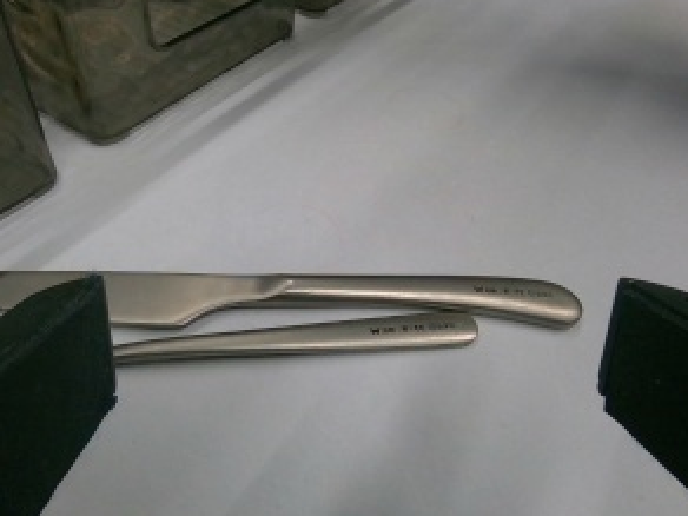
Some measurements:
Operator: Please determine how far apart the surface at (154, 222) and the surface at (389, 380) are.
Robot: My estimate is 0.108 m.
Operator: Could you tell me how far apart the surface at (649, 498) and the surface at (399, 397) really are?
Robot: About 0.074 m apart.
Operator: Would the surface at (649, 498) be farther from the viewpoint than the surface at (154, 222)? Return a boolean.
Robot: false
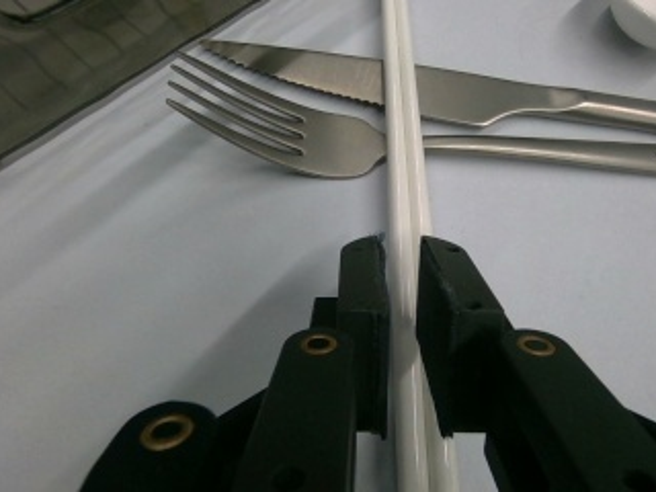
Operator: Please determine how far apart the surface at (103, 292) and the surface at (443, 292) are.
Robot: My estimate is 0.089 m.
Operator: Could you tell me how far apart the surface at (372, 64) and the surface at (570, 119) really are?
Robot: About 0.073 m apart.
Operator: Would the surface at (150, 224) be farther from the viewpoint than the surface at (372, 64)? Return a boolean.
Robot: false
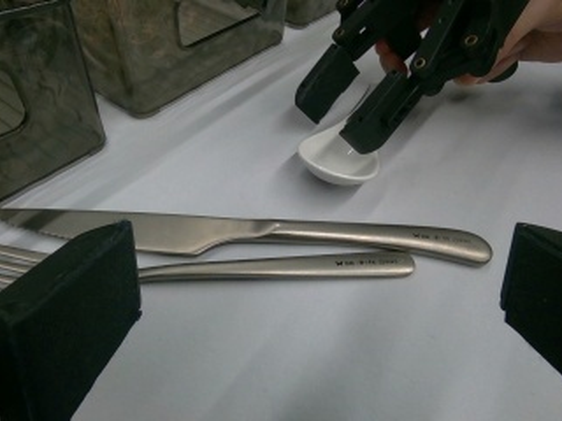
Operator: Please determine how far apart the surface at (443, 39) and the surface at (237, 249) are.
Robot: My estimate is 0.131 m.
Operator: Could you tell me how far apart the surface at (197, 311) and the surface at (473, 327) really are?
Robot: About 0.115 m apart.
Operator: Would the surface at (346, 193) be farther from the viewpoint than the surface at (237, 249)? Return a boolean.
Robot: true
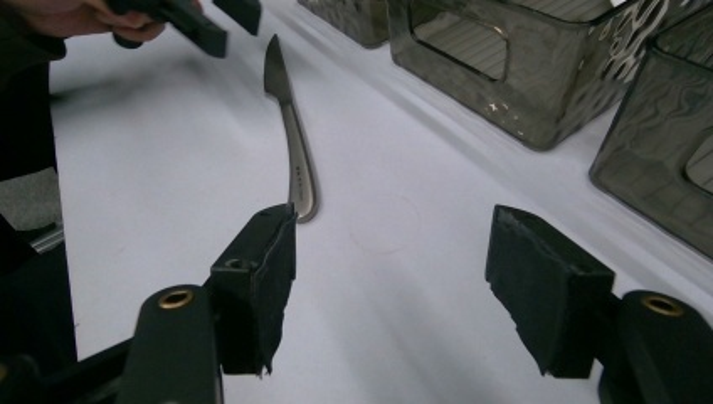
Operator: Please determine how far apart the surface at (24, 209) and the surface at (397, 379) are.
Robot: My estimate is 1.615 m.
Operator: Could you tell me how far apart the surface at (118, 63) and the surface at (273, 313) really are?
Robot: About 0.415 m apart.
Operator: Would the surface at (143, 37) be farther from the viewpoint than the surface at (397, 379)? Return a boolean.
Robot: true
